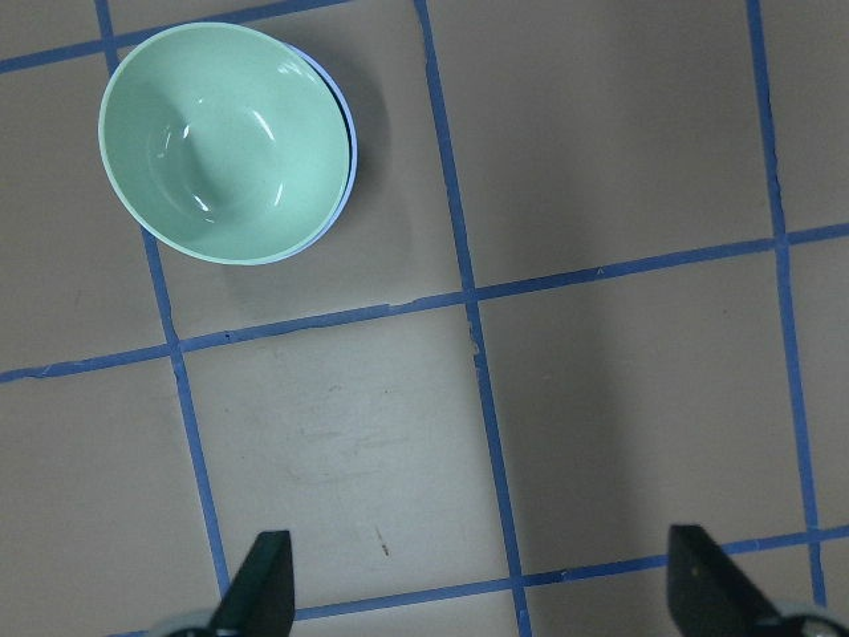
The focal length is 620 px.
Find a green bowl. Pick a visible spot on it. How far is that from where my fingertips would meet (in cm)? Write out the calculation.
Where the fingertips would meet: at (475, 541), depth ≈ 16.0 cm
Green bowl: at (222, 132), depth ≈ 46.2 cm
Ahead = object depth - fingertip depth = 46.2 - 16.0 = 30.2 cm
Right of the fingertips ≈ -16.7 cm
Down from the fingertips ≈ -19.9 cm
Distance = sqrt(ahead^2 + right^2 + down^2) = sqrt(30.2^2 + (-16.7)^2 + (-19.9)^2) = 39.8 cm
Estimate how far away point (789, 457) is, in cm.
48.7
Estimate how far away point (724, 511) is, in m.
0.493
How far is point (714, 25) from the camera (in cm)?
45.6
